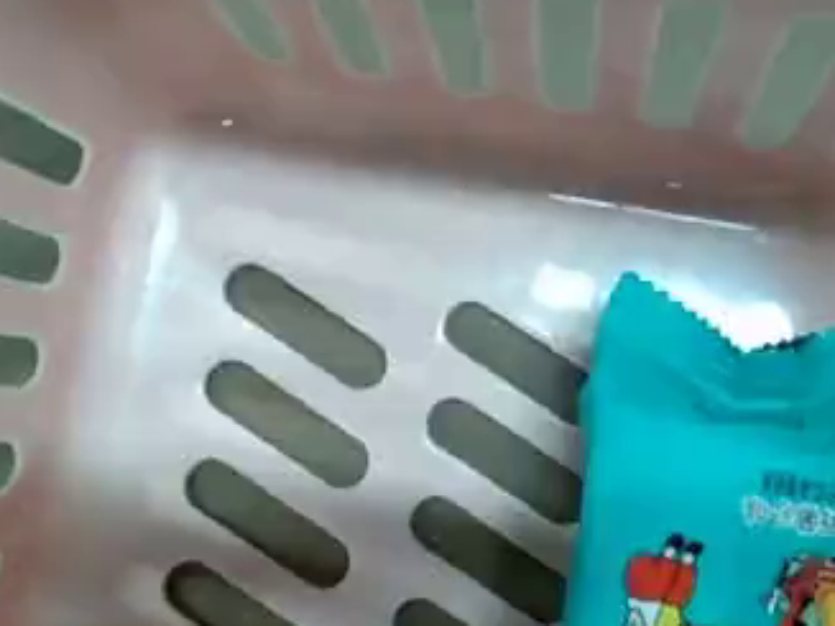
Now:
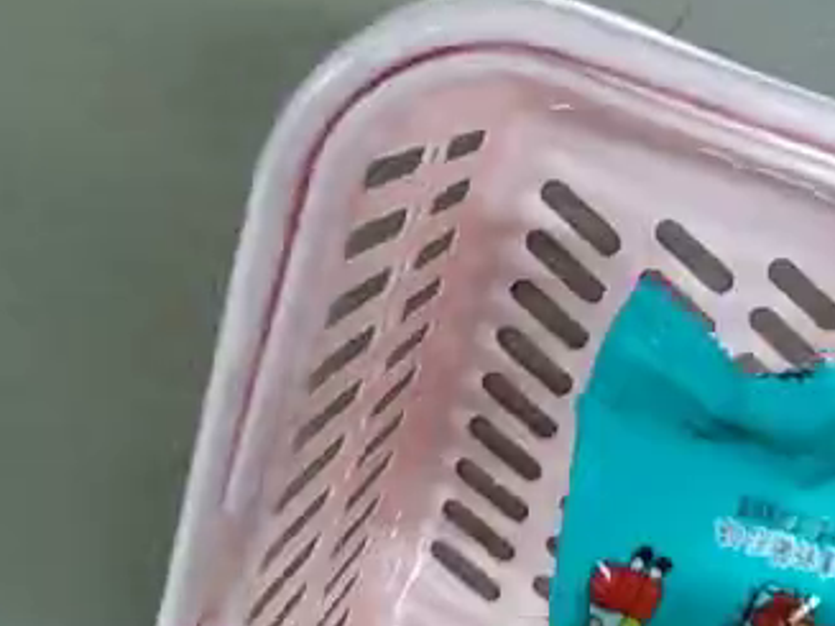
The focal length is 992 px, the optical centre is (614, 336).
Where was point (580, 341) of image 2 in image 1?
[335, 567]
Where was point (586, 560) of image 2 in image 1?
moved
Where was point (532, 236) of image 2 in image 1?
[217, 374]
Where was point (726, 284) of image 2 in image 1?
hidden
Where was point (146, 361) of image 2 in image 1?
out of view
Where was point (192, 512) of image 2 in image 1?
out of view
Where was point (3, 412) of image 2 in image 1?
out of view
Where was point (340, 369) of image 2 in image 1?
out of view
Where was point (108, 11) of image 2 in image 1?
out of view
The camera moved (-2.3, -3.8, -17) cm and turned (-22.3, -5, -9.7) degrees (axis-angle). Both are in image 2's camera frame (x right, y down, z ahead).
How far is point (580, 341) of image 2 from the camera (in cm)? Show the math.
In image 1: (335, 567)
Lens distortion: small
With the camera's turn undone = (335, 567) rotated by (22.3, 5, 9.7) degrees = (427, 134)
Disparity in y = 134 - 341 = -207 px
Pixels from centre = 134 - 336 = -202 px
Depth = (focal length * move down - pixels from centre * move ahead) / disparity = (992 * (-3.8) - (-202) * (-17)) / (-207) = (-3769.6 - 3434) / (-207) = -7203.6 / (-207) = 34.8 cm
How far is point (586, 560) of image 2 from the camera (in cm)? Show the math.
In image 1: it moved, so can't triangulate
Depth by eye ≈ 14.1 cm
